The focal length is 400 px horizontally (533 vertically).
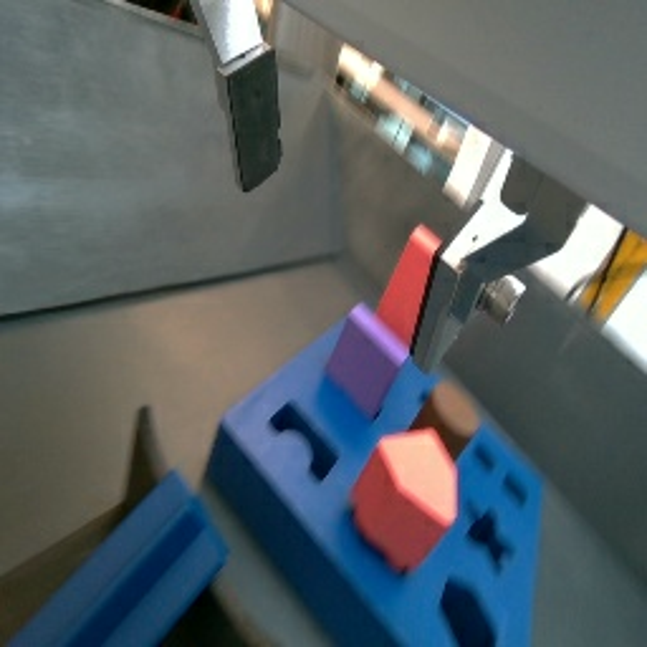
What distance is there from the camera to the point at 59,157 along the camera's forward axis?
0.332 metres

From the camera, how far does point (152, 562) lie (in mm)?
167

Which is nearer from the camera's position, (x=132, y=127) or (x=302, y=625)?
(x=302, y=625)

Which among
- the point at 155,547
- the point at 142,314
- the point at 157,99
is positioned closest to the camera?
the point at 155,547

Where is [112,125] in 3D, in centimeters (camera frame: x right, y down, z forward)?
(-19.1, -14.0, 36.7)

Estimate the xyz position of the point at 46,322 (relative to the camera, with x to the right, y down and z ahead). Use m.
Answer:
(-0.218, -0.001, 0.317)

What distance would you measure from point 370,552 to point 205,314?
243 millimetres

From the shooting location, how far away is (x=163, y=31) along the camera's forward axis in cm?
41.5

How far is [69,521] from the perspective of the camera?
0.239m

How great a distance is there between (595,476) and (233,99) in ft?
1.682

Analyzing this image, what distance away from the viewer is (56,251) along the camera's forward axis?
32.5 cm

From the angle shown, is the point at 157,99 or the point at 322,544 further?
the point at 157,99

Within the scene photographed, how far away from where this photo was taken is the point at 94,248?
34.8 cm

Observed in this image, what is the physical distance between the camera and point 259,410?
288 mm

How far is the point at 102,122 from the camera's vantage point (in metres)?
0.361

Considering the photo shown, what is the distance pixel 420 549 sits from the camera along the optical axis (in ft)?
0.785

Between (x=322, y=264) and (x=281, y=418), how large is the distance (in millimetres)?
299

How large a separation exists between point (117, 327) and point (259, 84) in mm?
263

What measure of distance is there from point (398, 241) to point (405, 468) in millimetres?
380

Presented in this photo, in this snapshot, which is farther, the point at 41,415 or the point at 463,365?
the point at 463,365

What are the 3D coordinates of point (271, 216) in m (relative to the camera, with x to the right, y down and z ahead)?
(-0.058, -0.105, 0.515)

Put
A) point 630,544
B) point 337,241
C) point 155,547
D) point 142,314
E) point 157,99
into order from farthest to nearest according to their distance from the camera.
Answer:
point 337,241, point 630,544, point 157,99, point 142,314, point 155,547

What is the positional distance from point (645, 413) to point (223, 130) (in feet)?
1.747
